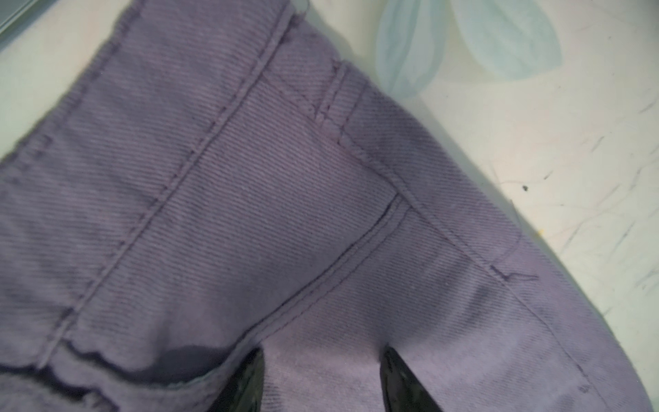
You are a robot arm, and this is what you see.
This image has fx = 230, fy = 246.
[request] Camera-to-point at (484, 361) range?
[reply] Approx. 11.2 cm.
[request] In three-dimensional space, how far apart are the point at (528, 60) and the point at (274, 260)?
[reply] Approx. 13.6 cm.
[request] Measure the point at (510, 104) to the point at (484, 361), straight line.
[reply] Approx. 11.3 cm.
